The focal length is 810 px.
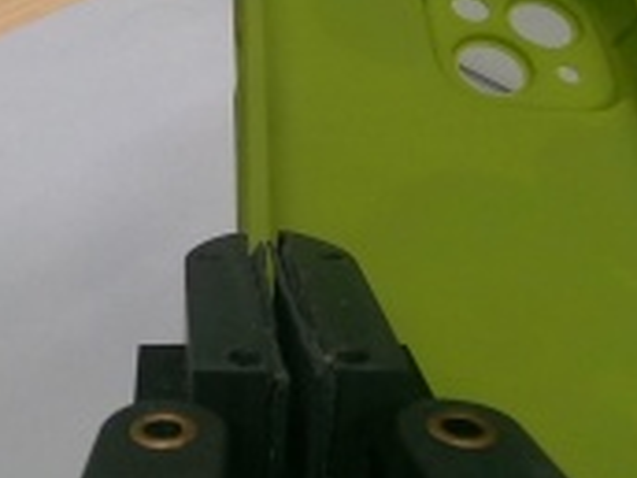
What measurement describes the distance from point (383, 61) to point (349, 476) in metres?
0.086

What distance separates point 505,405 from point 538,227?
0.099 feet

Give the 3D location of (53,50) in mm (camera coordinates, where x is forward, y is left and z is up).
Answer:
(353, 121, 86)

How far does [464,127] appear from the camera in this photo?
13.5cm

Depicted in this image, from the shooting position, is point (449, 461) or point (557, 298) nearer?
point (449, 461)

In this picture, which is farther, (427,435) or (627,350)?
(627,350)

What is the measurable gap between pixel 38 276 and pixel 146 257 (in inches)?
1.47

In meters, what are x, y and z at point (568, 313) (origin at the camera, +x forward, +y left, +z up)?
(0.113, -0.032, -0.010)

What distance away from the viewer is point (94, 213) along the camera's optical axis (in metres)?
0.286

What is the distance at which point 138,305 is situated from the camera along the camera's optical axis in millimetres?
260

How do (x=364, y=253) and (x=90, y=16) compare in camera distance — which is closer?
(x=364, y=253)

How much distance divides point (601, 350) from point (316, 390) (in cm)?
5.0

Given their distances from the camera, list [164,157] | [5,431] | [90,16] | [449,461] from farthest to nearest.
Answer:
1. [90,16]
2. [164,157]
3. [5,431]
4. [449,461]

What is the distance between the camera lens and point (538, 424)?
10.4 centimetres

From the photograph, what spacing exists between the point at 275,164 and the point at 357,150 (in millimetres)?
14

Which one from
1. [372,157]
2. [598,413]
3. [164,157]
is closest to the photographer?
[598,413]

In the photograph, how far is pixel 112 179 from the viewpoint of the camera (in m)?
0.298

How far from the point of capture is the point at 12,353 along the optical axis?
0.241 metres

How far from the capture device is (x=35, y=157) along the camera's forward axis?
0.303 m

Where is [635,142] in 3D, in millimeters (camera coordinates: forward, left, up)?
(138, -49, 15)

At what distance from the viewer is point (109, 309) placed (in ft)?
0.845

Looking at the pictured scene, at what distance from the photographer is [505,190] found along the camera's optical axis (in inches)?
5.01

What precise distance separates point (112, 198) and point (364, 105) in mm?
178
